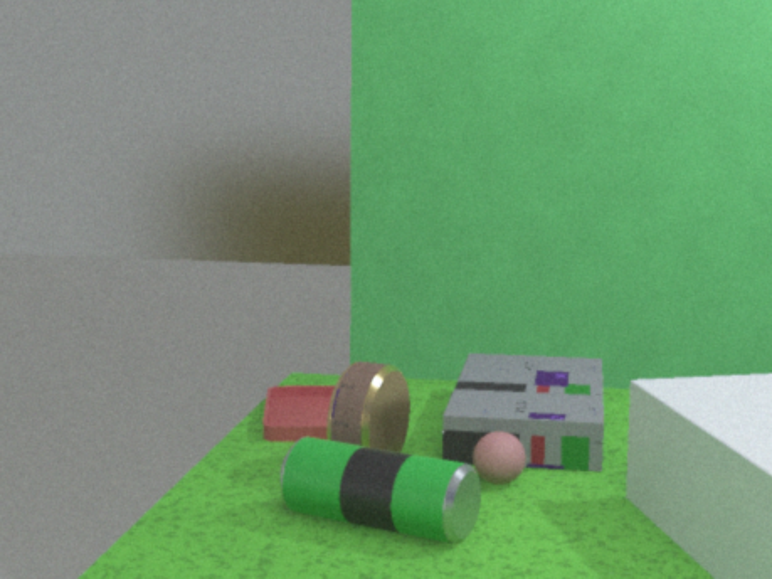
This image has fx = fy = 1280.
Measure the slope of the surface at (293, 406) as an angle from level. about 0 degrees
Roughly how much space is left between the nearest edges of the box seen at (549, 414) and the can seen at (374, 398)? about 1.1 in
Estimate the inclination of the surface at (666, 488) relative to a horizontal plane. about 90 degrees
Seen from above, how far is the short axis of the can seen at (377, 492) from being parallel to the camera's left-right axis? about 61 degrees
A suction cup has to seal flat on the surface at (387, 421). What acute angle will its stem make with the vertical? about 90 degrees
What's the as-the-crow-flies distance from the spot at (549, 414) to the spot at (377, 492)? about 8.4 in
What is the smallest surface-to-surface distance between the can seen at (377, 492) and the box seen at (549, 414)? about 4.6 in
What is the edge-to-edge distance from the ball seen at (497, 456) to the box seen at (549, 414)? about 0.8 in
